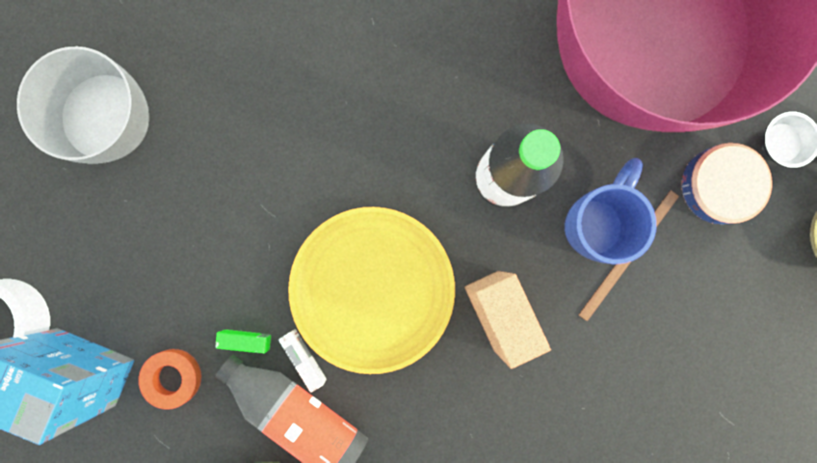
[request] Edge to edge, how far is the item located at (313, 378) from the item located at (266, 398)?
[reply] 4mm
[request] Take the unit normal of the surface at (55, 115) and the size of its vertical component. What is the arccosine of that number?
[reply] 75°
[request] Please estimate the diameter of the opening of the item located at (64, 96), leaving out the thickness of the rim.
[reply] 110mm
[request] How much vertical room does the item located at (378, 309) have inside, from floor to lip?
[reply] 16mm
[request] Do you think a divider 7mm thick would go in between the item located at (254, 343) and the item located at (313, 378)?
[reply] yes
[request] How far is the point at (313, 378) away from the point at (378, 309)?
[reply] 100mm
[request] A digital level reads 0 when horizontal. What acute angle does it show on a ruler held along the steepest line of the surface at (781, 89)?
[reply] 86°
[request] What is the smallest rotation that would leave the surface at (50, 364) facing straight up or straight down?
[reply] 90°
